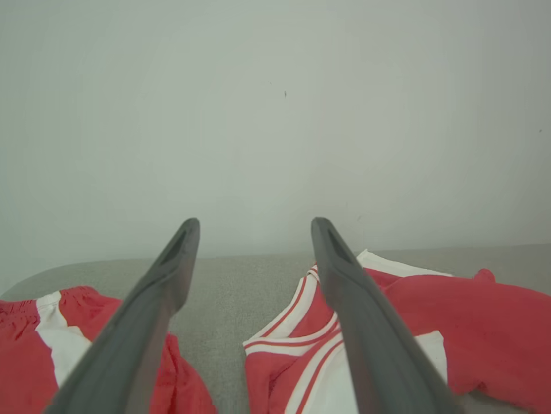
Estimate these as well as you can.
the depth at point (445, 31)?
51.0 centimeters.
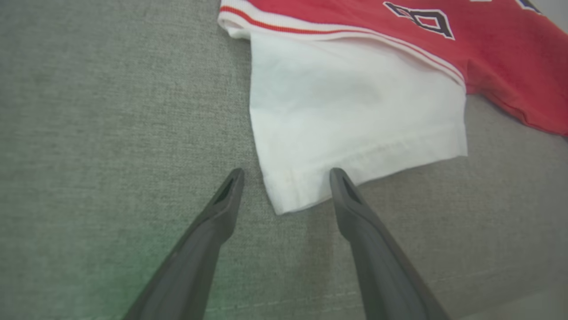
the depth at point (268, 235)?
11.8 centimeters.
